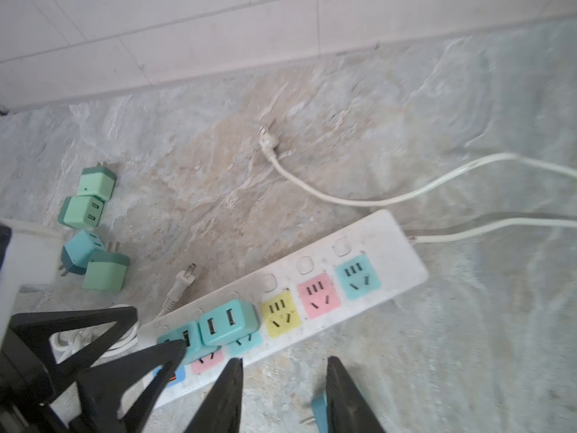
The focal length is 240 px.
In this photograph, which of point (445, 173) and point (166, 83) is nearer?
point (445, 173)

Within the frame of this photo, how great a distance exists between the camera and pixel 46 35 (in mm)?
402

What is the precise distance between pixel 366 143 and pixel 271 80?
204mm

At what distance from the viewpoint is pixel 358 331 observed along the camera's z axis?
0.831ft

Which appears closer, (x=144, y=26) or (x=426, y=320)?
(x=426, y=320)

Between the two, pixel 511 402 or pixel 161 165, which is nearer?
pixel 511 402

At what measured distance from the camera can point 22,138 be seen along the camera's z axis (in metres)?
0.49

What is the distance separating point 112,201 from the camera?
38.4cm

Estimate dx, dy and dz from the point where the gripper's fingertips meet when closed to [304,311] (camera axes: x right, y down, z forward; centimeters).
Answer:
(1.8, 3.4, 14.6)

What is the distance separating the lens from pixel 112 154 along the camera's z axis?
42.7 centimetres

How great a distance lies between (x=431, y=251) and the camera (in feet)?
0.89

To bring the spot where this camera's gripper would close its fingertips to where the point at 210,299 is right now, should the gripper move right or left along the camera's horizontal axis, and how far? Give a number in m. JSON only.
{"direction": "left", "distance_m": 0.085}

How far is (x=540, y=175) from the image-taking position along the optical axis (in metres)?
0.28

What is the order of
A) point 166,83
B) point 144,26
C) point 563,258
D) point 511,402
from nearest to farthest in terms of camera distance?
1. point 511,402
2. point 563,258
3. point 144,26
4. point 166,83

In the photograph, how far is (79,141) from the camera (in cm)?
45.4

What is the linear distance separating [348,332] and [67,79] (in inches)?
25.59

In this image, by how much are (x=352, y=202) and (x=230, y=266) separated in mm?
170

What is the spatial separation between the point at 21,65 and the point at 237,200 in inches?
19.68

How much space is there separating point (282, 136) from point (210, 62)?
0.20 meters

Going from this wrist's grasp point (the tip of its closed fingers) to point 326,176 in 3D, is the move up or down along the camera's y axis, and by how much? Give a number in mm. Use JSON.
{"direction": "up", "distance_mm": 104}

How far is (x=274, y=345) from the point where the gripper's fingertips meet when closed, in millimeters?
154

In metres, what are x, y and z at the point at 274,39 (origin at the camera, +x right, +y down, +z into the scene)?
(-0.024, -0.262, 0.401)

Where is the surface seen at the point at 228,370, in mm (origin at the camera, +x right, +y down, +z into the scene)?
(-21, 50, 82)

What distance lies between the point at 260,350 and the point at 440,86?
398 mm

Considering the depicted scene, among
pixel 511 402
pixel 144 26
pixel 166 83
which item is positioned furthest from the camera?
pixel 166 83

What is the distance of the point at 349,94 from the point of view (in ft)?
1.25

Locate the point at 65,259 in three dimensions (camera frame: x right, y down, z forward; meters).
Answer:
(-0.308, 0.055, 0.322)
